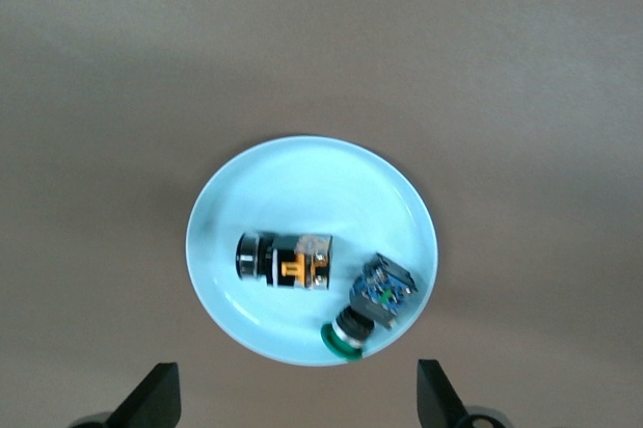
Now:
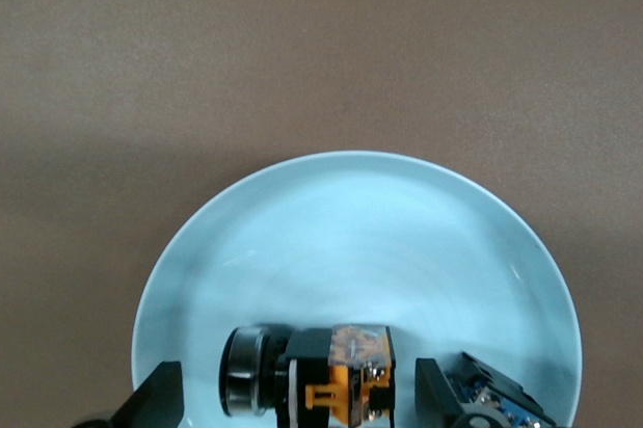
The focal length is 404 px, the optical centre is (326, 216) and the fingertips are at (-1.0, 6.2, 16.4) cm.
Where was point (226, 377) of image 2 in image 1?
[239, 260]
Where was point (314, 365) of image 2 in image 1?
[286, 253]
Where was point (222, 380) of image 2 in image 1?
[237, 261]
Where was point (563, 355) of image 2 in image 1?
[429, 257]
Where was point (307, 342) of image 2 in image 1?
[284, 241]
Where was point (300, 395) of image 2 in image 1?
[279, 268]
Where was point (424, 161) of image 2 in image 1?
[351, 144]
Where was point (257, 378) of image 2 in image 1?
[256, 260]
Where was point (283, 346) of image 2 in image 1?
[270, 243]
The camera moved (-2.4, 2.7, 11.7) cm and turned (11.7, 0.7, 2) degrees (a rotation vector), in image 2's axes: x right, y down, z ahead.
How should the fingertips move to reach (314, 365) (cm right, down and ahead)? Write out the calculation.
Match in image 1: (286, 253)
Lens distortion: small
Without the rotation = (286, 253) rotated by (-11.7, -0.7, -2) degrees = (282, 341)
Shift in x = 282 - 314 = -32 px
Pixels from centre = 282 - 326 = -44 px
Depth = (focal length * move right - pixels from centre * move ahead) / shift = (404 * (-2.4) - (-44) * 11.7) / (-32) = (-969.6 - (-514.8)) / (-32) = -454.8 / (-32) = 14.2 cm
Right of the camera = (x - centre x) * depth / focal length = (314 - 326) * 14.2 / 404 = -0.4 cm
Down from the camera = (y - centre y) * depth / focal length = (365 - 216) * 14.2 / 404 = 5.2 cm
From the fingertips = (right, down, depth) - fingertips = (-0.4, 5.2, 14.2) - (-1.0, 6.2, 16.4) = (0.6, -1.0, -2.2) cm
Would the fingertips close on that exact spot? maybe
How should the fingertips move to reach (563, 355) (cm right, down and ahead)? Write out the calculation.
Match in image 1: (429, 257)
Lens distortion: small
Without the rotation = (429, 257) rotated by (-11.7, -0.7, -2) degrees = (431, 339)
Shift in x = 431 - 563 = -132 px
Pixels from centre = 431 - 326 = 105 px
Depth = (focal length * move right - pixels from centre * move ahead) / shift = (404 * (-2.4) - 105 * 11.7) / (-132) = (-969.6 - 1228.5) / (-132) = -2198.1 / (-132) = 16.7 cm
Right of the camera = (x - centre x) * depth / focal length = (563 - 326) * 16.7 / 404 = 9.8 cm
Down from the camera = (y - centre y) * depth / focal length = (355 - 216) * 16.7 / 404 = 5.7 cm
From the fingertips = (right, down, depth) - fingertips = (9.8, 5.7, 16.7) - (-1.0, 6.2, 16.4) = (10.8, -0.5, 0.3) cm
Would the fingertips close on that exact spot? no
